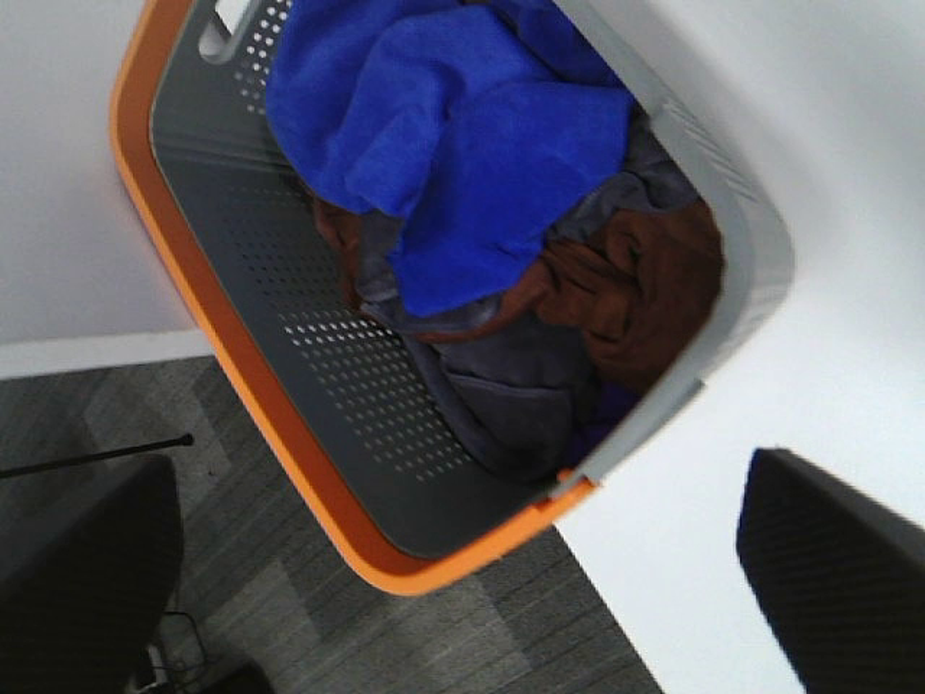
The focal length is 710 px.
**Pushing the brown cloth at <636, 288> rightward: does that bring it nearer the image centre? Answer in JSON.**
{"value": "no"}

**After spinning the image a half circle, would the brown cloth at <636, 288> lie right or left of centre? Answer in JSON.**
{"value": "left"}

